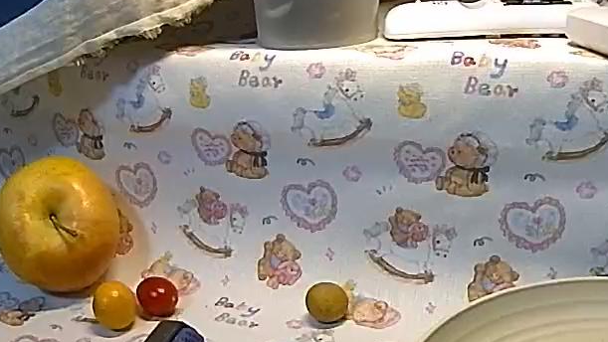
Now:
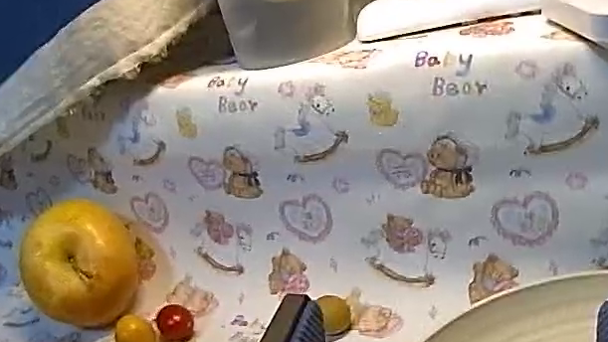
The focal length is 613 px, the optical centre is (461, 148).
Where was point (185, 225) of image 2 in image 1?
[173, 201]
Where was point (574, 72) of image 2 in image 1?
[600, 86]
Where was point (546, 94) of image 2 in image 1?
[572, 104]
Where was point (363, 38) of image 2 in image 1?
[390, 36]
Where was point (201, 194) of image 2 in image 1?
[199, 169]
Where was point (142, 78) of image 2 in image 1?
[158, 41]
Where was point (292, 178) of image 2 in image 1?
[301, 162]
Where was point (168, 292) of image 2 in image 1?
[146, 268]
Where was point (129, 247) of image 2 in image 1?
[114, 214]
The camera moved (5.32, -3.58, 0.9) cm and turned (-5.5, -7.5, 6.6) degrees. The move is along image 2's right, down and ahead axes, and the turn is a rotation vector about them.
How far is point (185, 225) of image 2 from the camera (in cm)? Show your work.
Same point in image 1: (173, 201)
Lens distortion: too large to triangulate
Estimated depth: about 39.3 cm
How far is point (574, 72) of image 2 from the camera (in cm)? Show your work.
Same point in image 1: (600, 86)
Lens distortion: small
With the camera's turn undone = (600, 86) rotated by (5.5, 7.5, -6.6) degrees = (678, 1)
Disparity in x = 678 - 574 = 104 px
Pixels from centre = 678 - 461 = 217 px
Depth = (focal length * move right - pixels from centre * move ahead) / disparity = (613 * 5.32 - 217 * 0.9) / 104 = (3261.16 - 195.3) / 104 = 3065.86 / 104 = 29.5 cm
